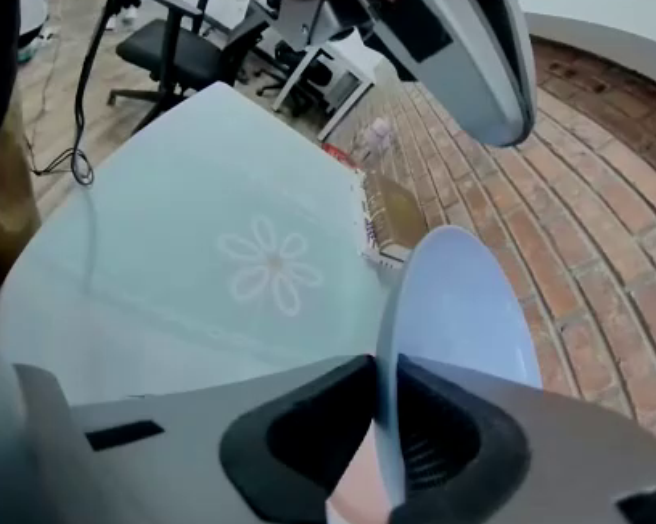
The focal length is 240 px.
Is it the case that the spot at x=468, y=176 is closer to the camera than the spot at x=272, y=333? no
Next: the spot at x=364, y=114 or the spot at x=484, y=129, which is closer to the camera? the spot at x=484, y=129
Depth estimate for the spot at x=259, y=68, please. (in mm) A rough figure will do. ~2423 mm
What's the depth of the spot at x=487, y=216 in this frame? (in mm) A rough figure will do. ~467 mm
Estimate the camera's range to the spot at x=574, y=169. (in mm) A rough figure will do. ~305 mm
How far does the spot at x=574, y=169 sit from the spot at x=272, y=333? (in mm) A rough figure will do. ~618 mm
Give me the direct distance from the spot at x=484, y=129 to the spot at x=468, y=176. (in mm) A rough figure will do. ~592 mm
